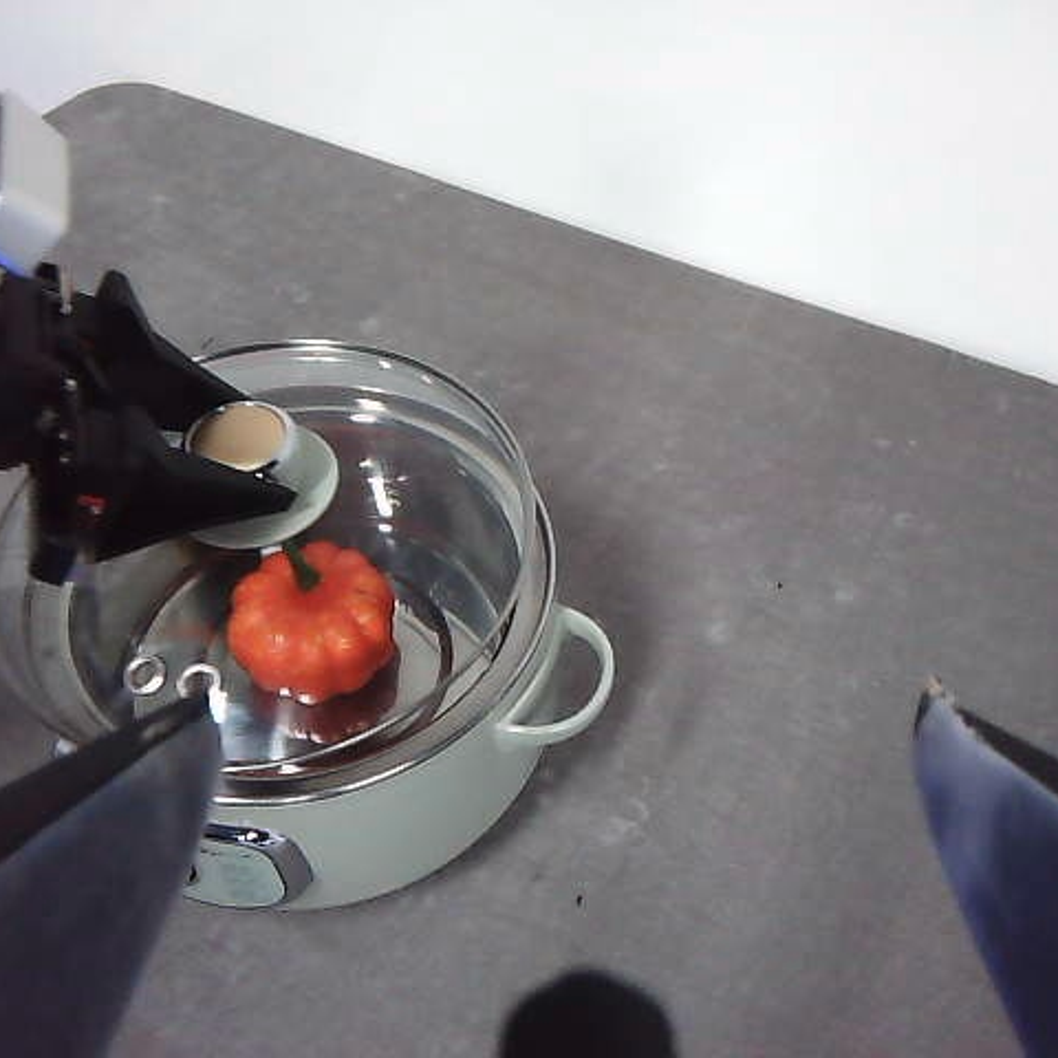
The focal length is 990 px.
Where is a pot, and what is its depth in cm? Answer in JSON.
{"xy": [446, 818], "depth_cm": 44.8}
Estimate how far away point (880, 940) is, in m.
0.498
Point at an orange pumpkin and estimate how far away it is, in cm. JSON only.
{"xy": [311, 620], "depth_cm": 47.5}
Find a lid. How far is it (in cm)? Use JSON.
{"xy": [424, 472], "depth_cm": 51.7}
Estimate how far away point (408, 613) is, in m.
0.567
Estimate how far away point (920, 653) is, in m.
0.609
